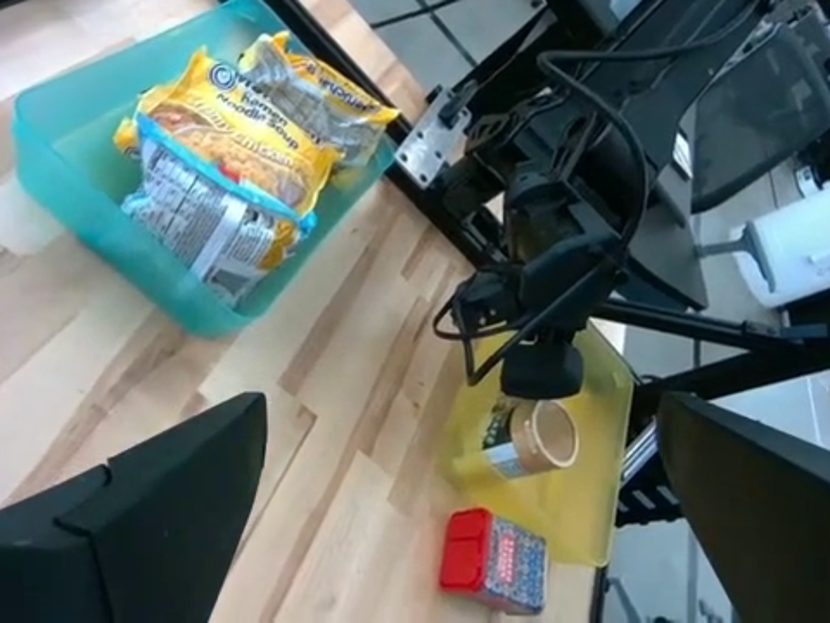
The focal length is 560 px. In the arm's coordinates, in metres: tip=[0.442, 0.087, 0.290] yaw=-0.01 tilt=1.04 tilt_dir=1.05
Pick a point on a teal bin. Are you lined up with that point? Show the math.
Teal bin: pixel (75, 173)
Where the gripper would land if it went straight down: (92, 549)
Gap right in the image: about -0.073 m
Gap up in the image: about 0.191 m
Image right, in the arm's axes = (cos(yaw), sin(yaw)) = (cos(-0.01), sin(-0.01)) = (1.000, -0.010)
Image up, in the arm's axes = (-sin(yaw), cos(yaw)) = (0.010, 1.000)
Move = gap right * image right + gap up * image up = -0.073 * (1.000, -0.010) + 0.191 * (0.010, 1.000) = (-0.071, 0.192) m
Goal = tip + move = (0.442, 0.087) + (-0.071, 0.192) = (0.371, 0.279) m
Distance to move = sqrt((-0.071)^2 + 0.192^2) = 0.205 m
Lined up (within 0.02 m)? 0.205 >= 0.02, so no
